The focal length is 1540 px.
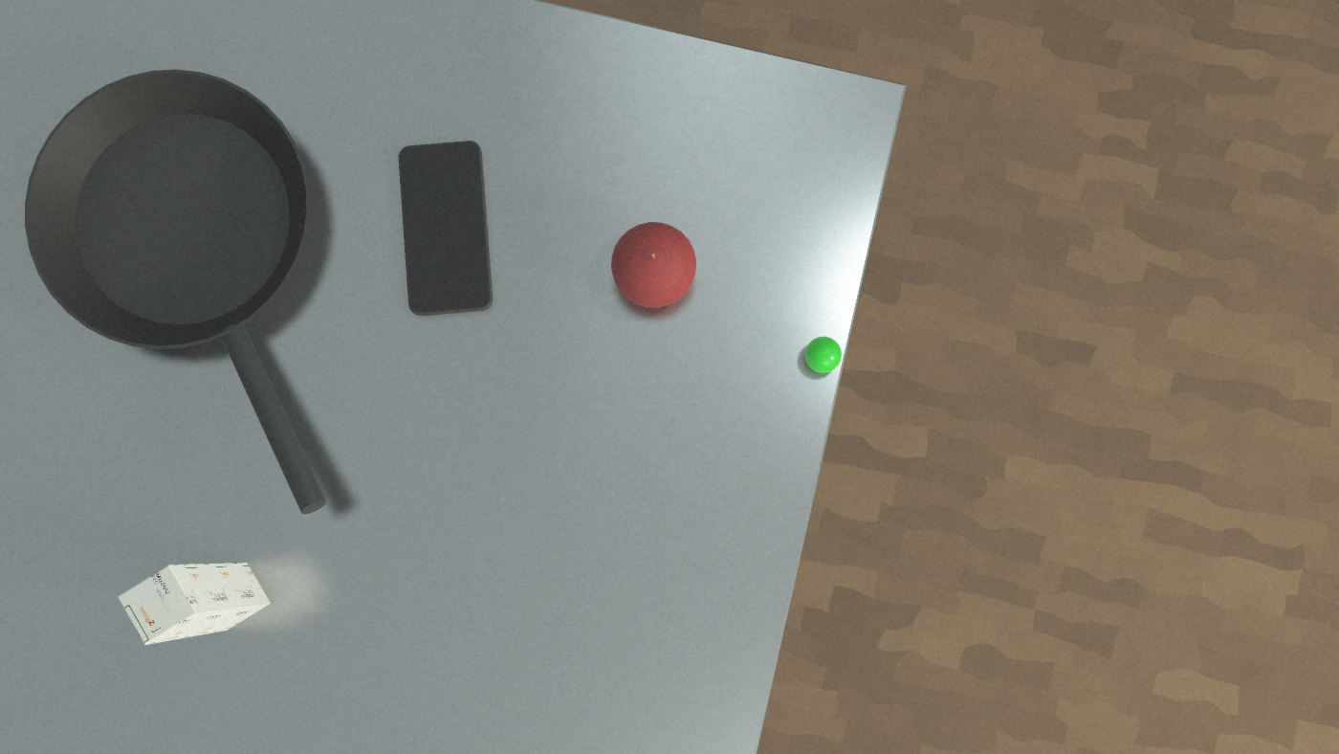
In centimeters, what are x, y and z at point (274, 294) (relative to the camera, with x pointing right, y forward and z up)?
(-33.0, 129.1, 6.9)

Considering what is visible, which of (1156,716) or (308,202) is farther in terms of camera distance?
(1156,716)

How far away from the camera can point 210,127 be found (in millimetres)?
1348

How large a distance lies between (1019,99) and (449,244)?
99.4cm

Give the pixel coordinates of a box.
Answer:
(192, 600)

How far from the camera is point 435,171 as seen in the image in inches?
52.77

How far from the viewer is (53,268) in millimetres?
1304

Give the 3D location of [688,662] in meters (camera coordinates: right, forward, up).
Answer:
(0.016, 1.302, -0.241)

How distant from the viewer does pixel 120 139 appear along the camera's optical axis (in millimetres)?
1347

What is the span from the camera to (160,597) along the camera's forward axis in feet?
3.610

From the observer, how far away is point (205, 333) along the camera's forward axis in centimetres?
129.9

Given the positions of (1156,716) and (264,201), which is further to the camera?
(1156,716)

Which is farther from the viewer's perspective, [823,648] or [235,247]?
[823,648]

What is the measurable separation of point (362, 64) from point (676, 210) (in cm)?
30.5

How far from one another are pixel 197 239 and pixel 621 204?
36.8 centimetres

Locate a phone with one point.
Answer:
(445, 228)

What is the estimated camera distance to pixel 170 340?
4.251 feet

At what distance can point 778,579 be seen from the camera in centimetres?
131.0

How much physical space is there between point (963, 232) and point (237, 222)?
102.1 centimetres
